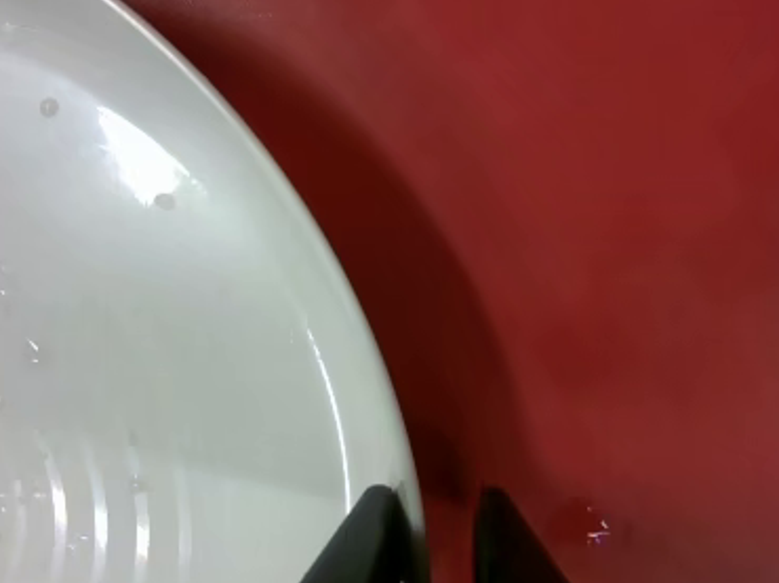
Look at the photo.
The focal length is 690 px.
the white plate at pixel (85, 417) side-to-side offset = 6 cm to the left
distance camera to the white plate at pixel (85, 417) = 11 cm
